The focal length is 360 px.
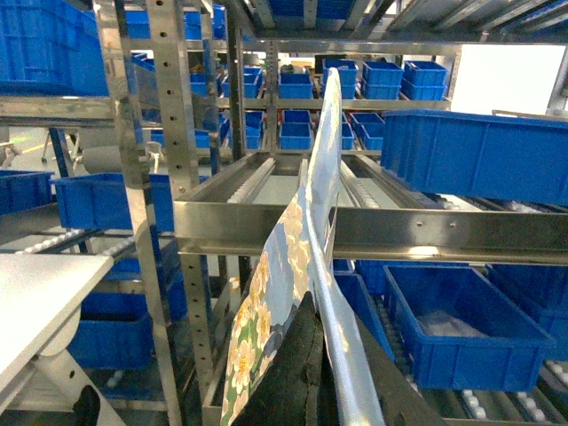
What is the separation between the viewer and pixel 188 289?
86.9 cm

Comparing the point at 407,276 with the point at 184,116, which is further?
the point at 407,276

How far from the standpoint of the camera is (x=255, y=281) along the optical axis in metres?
0.158

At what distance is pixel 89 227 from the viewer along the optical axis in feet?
3.988

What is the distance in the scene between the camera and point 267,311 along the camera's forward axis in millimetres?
132

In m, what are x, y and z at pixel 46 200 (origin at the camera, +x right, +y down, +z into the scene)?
(-1.006, -0.090, 1.439)

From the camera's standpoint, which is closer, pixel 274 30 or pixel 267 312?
pixel 267 312

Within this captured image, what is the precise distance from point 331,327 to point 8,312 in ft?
2.454

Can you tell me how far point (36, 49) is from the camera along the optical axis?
618 mm

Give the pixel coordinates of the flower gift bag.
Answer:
(265, 311)

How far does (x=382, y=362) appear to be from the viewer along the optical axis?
0.237 feet

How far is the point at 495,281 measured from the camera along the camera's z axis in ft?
3.957

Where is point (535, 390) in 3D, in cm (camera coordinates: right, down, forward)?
(68.6, 47.5, 100.2)

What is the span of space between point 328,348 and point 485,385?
3.570 ft

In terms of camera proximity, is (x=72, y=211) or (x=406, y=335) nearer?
(x=406, y=335)

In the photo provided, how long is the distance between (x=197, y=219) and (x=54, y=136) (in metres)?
1.087

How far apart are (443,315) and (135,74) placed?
3.907 ft

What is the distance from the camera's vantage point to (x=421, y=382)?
876mm
